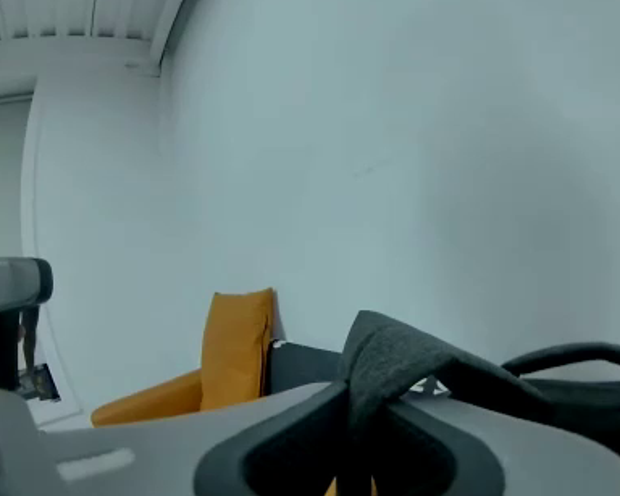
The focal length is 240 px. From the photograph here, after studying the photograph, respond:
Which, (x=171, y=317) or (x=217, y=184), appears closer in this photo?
(x=217, y=184)

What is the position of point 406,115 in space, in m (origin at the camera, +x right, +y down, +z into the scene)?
(0.140, -0.207, 0.334)

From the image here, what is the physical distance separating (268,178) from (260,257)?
22.6 centimetres

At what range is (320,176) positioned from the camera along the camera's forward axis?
49.8 cm

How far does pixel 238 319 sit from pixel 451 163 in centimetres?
70.3

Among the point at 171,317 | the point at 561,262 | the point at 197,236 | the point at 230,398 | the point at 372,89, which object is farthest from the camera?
the point at 171,317

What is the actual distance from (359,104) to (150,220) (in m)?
1.630

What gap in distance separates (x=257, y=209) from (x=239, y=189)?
5.22 inches

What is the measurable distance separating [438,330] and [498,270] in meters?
0.135

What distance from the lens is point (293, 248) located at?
0.601 meters

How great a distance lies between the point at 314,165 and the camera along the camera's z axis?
0.510m

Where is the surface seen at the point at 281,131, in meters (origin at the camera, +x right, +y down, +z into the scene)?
(-0.075, -0.286, 0.587)

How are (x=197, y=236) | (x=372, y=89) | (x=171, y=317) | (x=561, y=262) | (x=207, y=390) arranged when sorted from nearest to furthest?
(x=561, y=262) → (x=372, y=89) → (x=207, y=390) → (x=197, y=236) → (x=171, y=317)

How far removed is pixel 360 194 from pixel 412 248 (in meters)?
0.136

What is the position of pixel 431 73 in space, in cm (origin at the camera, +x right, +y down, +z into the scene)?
(16.5, -26.1, 29.0)

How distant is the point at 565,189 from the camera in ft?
0.597

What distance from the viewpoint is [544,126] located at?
7.47 inches

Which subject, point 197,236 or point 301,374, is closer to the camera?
point 301,374

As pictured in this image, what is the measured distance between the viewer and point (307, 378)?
0.549 meters

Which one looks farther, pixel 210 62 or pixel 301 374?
pixel 210 62

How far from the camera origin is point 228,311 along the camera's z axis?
2.661 ft

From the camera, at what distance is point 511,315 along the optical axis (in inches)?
9.64

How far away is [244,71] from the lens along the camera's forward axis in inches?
28.17
